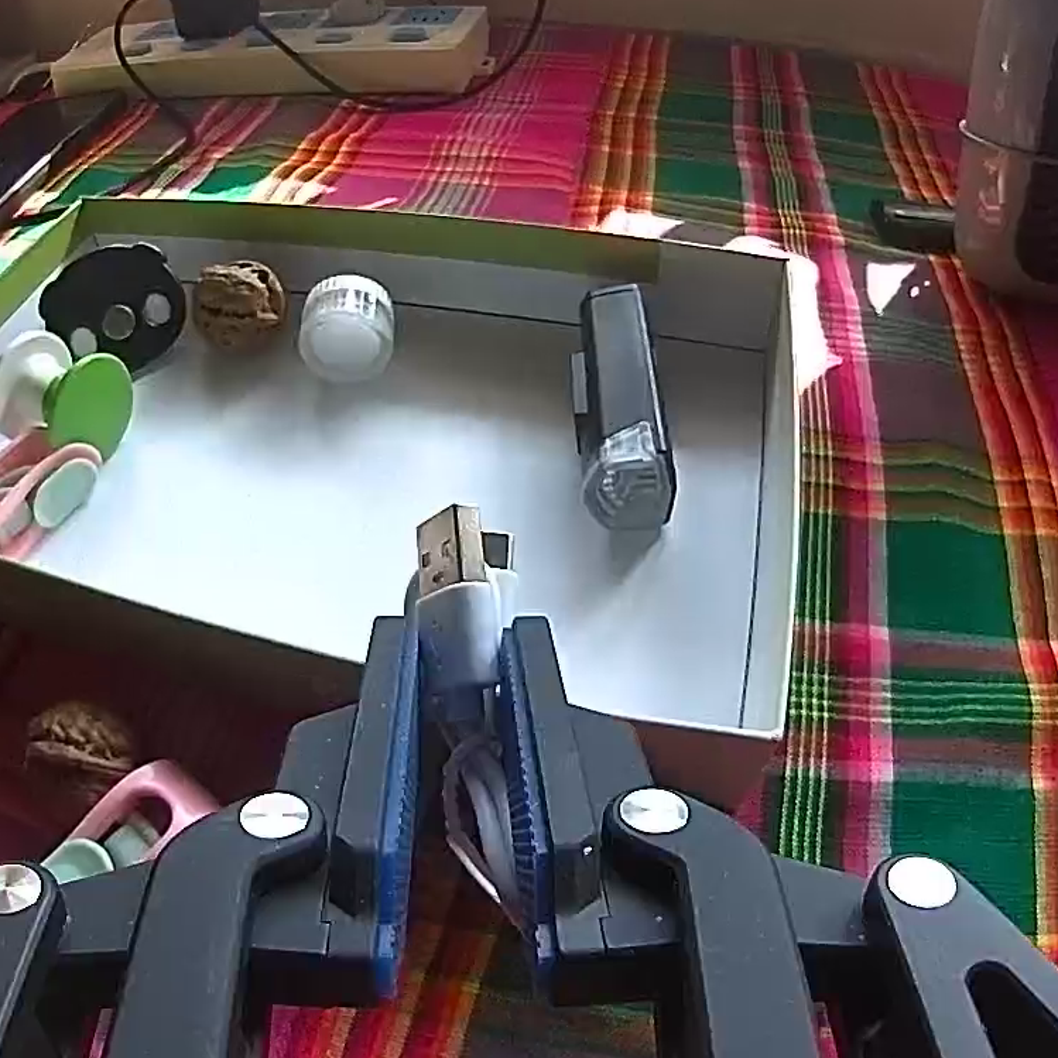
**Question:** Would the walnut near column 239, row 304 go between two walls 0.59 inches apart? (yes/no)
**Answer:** no

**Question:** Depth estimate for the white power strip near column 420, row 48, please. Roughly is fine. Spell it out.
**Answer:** sixteen inches

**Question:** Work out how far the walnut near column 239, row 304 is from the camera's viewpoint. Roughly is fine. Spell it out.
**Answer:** ten inches

